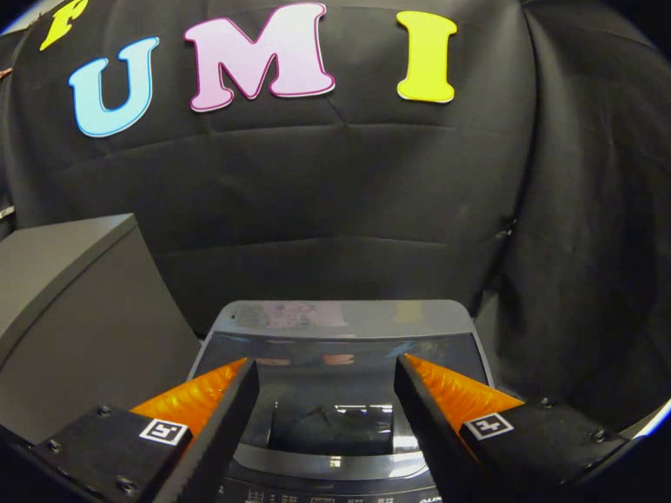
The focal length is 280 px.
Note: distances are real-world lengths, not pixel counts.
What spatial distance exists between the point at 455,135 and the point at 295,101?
0.410 metres

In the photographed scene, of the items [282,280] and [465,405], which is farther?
[282,280]

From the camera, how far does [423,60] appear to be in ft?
1.602

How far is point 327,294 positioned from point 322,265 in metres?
0.139

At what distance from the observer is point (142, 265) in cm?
27.7

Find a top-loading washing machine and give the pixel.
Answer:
(337, 330)

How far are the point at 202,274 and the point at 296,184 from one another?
18.25 inches

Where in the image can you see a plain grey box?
[59,330]

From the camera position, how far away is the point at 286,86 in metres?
0.533

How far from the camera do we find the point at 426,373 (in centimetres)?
12.2

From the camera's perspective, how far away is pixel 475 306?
999 millimetres

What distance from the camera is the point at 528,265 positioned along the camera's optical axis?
0.712 metres

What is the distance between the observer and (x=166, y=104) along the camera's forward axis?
52.0 cm

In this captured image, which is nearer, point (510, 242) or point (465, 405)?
point (465, 405)

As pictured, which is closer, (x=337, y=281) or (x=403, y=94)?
(x=403, y=94)

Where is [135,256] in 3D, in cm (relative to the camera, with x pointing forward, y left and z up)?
(26.5, 23.2, -1.0)

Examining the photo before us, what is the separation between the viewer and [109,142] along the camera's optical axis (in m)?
0.532

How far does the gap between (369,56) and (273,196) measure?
1.573ft

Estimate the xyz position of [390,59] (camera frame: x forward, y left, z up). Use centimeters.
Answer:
(49.5, -13.5, 51.4)
